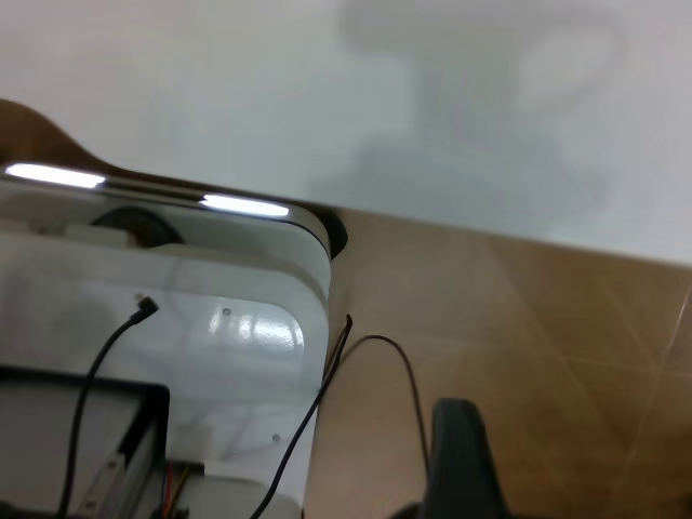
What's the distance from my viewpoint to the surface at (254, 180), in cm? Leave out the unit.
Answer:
36.9
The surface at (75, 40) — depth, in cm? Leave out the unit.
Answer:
34.4
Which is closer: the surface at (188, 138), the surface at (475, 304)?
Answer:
surface at (188, 138)
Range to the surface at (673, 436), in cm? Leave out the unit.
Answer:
93.6
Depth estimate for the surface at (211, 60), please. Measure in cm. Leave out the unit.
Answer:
34.8
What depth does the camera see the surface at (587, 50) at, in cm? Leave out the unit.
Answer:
34.7
